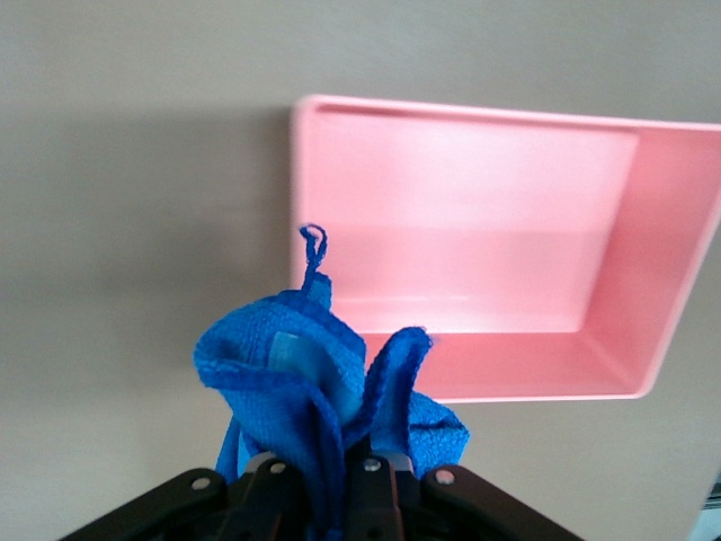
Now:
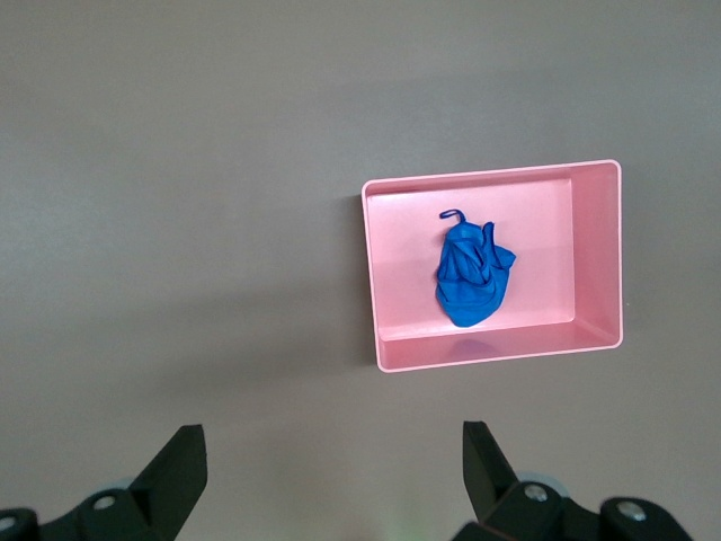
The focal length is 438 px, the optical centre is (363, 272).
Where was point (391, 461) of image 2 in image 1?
hidden
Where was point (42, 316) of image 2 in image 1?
out of view
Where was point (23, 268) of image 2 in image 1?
out of view
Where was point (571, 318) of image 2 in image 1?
[576, 329]
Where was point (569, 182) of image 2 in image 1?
[633, 142]
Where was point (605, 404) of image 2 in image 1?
[581, 426]
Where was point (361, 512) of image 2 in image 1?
hidden
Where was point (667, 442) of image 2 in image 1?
[634, 466]
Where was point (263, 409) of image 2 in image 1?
[130, 405]
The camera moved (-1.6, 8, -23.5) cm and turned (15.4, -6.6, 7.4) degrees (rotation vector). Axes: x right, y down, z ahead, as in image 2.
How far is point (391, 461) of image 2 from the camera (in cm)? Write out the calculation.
Match in image 1: hidden, so can't triangulate
Depth ≈ 67.9 cm
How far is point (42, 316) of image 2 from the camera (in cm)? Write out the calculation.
Match in image 1: out of view, so can't triangulate
Depth ≈ 62.5 cm
